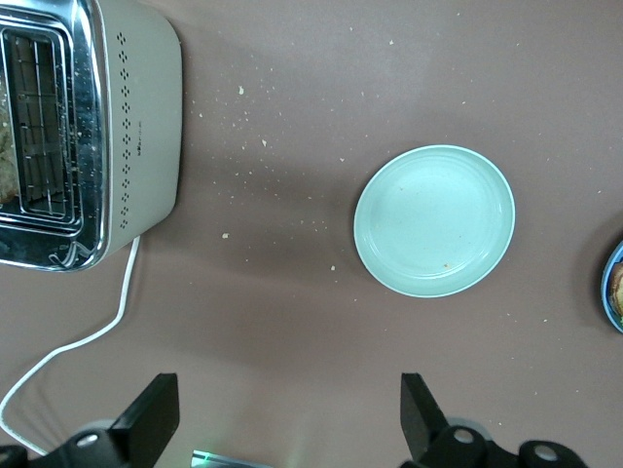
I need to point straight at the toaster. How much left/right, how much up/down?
Slide 0.154 m left and 0.177 m up.

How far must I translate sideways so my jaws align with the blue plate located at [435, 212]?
Just about 0.164 m right.

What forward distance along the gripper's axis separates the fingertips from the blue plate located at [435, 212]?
Close to 0.325 m.

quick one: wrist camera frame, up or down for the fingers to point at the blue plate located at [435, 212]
The gripper should go up.

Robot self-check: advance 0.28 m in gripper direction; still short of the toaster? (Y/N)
N

